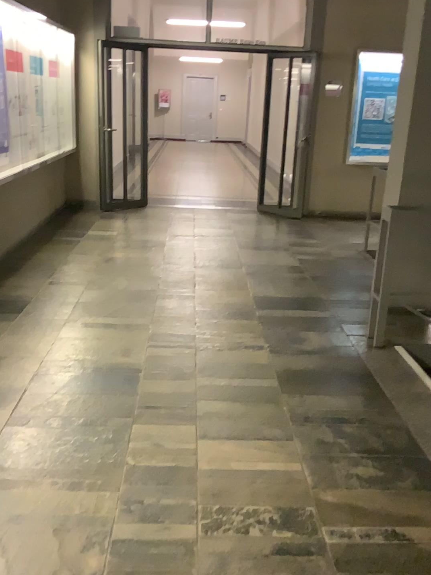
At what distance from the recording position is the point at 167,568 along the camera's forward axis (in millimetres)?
2103

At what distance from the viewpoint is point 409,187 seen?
4658 mm

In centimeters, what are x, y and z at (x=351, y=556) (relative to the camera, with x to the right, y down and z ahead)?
(47, 93, 220)

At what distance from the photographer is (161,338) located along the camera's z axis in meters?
4.16

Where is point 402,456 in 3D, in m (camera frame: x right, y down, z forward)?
(0.85, 0.77, 2.87)

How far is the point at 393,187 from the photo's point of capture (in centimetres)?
467

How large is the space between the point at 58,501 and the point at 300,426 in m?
1.22

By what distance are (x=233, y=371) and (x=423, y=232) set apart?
1930 millimetres

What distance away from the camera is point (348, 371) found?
379cm

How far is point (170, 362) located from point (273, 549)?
5.58 feet

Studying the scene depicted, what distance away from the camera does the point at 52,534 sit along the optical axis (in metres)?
2.24

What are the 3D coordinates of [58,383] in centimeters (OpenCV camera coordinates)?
(-84, 52, 344)

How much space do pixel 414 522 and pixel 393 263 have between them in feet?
8.51

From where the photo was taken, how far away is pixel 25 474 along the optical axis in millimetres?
2592

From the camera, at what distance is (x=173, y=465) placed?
2708 millimetres

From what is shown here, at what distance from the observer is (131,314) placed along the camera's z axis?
4.59m
